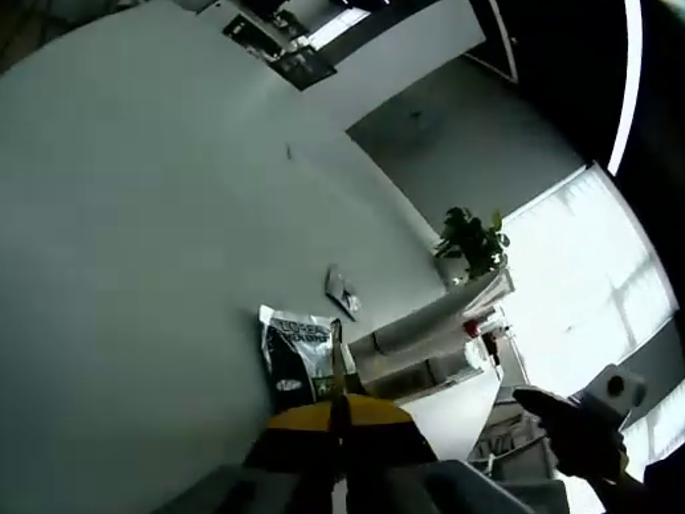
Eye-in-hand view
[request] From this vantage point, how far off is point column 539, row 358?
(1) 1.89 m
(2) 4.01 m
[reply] (1) 1.89 m
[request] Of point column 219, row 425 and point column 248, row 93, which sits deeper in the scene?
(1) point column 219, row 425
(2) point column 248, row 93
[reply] (2) point column 248, row 93
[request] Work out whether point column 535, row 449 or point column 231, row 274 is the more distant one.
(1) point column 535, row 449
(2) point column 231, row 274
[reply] (1) point column 535, row 449
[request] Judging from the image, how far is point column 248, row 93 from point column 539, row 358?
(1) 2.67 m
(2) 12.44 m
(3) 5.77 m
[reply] (1) 2.67 m
